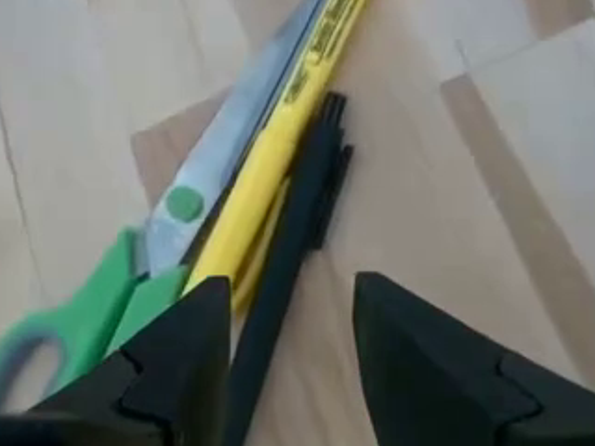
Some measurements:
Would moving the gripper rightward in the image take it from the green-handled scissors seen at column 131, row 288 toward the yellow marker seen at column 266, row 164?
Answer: Yes.
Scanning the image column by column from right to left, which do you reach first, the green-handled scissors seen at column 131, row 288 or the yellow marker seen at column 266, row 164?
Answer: The yellow marker.
